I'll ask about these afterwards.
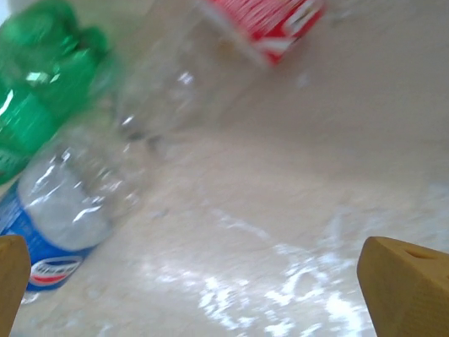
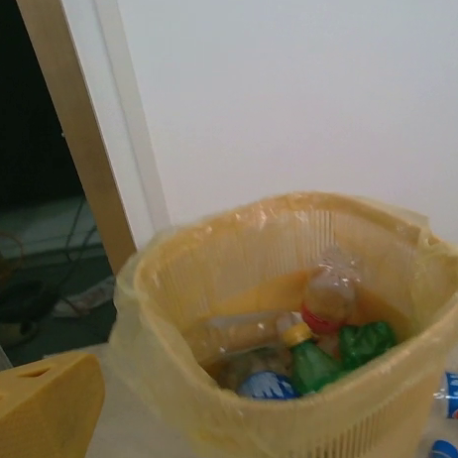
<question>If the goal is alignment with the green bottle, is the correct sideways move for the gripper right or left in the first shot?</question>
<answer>Left.</answer>
